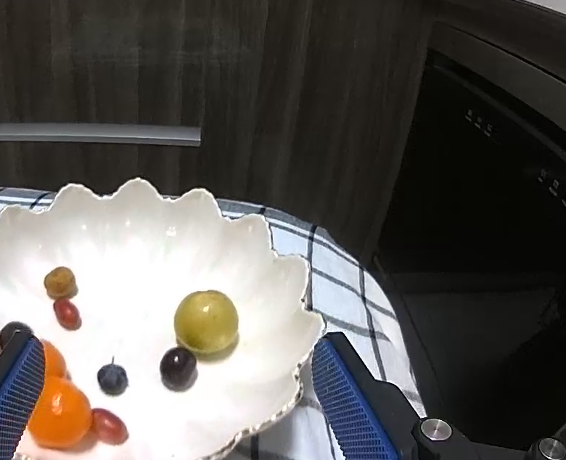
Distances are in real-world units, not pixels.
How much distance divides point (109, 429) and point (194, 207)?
0.694 ft

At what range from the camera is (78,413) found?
0.746 ft

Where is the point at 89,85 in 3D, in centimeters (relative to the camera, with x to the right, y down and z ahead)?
(-33.9, -26.1, 71.9)

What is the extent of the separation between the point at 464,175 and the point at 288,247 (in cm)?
37.6

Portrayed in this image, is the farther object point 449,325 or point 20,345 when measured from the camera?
point 449,325

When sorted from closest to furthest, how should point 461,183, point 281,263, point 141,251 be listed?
point 281,263, point 141,251, point 461,183

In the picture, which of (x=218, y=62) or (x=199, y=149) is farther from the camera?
(x=199, y=149)

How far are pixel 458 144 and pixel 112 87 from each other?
60.3 centimetres

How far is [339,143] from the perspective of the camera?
0.883 meters

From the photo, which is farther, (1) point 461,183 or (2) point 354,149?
(2) point 354,149

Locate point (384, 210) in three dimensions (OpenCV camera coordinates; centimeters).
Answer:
(22.5, -4.2, 97.2)

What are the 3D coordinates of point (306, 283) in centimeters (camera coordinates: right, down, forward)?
(1.8, 3.9, 32.6)

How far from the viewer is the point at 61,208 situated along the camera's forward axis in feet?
1.199

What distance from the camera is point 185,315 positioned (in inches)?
12.30

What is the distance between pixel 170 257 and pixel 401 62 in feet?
2.075

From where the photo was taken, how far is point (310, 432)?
0.941 feet

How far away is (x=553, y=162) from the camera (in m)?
0.472

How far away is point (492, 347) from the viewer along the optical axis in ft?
1.941

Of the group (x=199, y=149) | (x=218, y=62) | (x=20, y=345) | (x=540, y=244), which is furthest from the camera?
(x=199, y=149)

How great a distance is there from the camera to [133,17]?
66.5 centimetres

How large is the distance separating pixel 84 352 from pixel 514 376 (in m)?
0.533

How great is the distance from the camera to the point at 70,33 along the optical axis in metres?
0.654

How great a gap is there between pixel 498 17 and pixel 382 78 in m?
0.302
